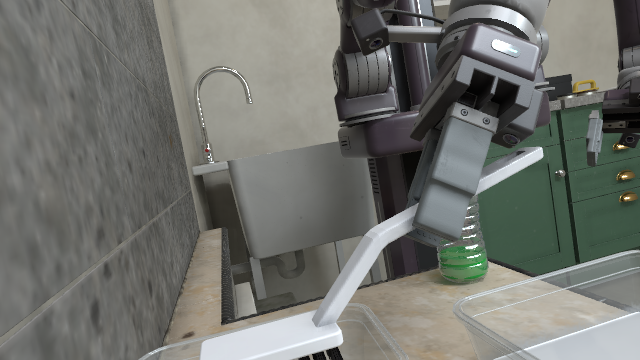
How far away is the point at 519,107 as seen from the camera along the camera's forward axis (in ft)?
0.815

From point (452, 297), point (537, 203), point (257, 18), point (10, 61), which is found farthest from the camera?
point (257, 18)

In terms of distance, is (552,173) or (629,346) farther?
(552,173)

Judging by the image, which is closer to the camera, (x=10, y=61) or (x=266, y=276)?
(x=10, y=61)

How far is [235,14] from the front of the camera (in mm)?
1964

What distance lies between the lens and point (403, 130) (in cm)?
80.1

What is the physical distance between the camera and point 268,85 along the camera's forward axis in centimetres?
201.2

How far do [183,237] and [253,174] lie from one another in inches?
22.05

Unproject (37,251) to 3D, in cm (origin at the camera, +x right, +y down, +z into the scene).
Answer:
(-14.1, 3.6, 20.5)

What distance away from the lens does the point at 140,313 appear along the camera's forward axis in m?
0.374

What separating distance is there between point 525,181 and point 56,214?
5.951ft

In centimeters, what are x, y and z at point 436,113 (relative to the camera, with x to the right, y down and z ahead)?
(8.2, -4.7, 28.9)

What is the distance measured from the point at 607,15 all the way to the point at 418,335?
2.886 meters

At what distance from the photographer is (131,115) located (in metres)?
0.513

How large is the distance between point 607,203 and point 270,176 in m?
1.525

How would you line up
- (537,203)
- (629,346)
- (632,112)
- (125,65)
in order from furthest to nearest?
(537,203) > (632,112) > (125,65) > (629,346)

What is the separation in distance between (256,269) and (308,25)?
127.1 centimetres

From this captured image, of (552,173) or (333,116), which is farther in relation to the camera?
(333,116)

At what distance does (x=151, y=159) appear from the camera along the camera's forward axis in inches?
23.50

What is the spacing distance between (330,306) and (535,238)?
1.770 metres

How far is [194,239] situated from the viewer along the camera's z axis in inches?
38.87

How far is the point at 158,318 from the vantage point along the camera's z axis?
44.2 centimetres

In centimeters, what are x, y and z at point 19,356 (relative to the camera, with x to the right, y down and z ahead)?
(-12.6, 7.4, 17.2)
